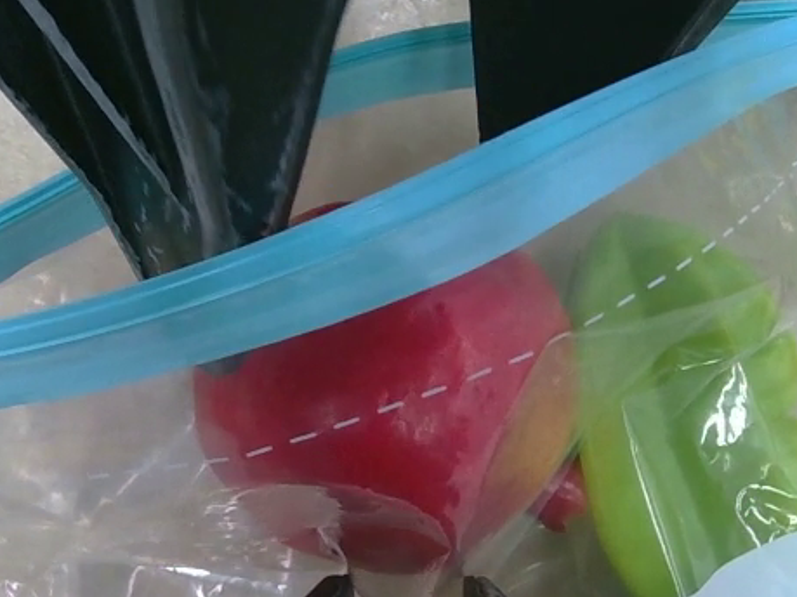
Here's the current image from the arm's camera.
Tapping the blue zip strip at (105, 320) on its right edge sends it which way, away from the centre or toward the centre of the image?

Away from the centre

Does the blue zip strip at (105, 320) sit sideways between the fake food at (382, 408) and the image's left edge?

Yes

